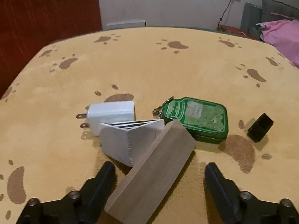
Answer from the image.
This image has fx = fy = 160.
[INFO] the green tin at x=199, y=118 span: 7.8 cm
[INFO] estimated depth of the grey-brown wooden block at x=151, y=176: 10.2 cm
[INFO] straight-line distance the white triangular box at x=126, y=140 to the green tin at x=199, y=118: 7.2 cm
